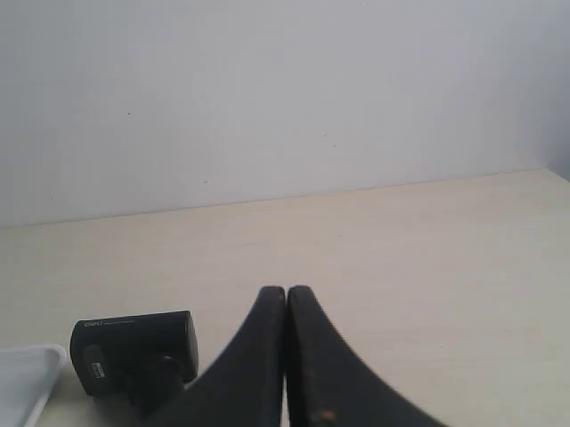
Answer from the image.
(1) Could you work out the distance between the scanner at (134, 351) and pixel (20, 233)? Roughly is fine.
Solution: around 18 in
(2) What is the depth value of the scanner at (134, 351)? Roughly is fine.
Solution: around 14 in
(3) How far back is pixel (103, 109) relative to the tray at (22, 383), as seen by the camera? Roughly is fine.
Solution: around 9 in
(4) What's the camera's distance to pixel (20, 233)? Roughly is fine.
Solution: around 27 in
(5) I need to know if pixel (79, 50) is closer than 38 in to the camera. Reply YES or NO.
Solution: YES
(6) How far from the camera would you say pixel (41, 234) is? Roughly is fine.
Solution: around 27 in
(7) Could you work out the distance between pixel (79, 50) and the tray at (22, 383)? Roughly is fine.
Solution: around 16 in
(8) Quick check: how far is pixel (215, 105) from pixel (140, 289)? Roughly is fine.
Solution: around 11 in
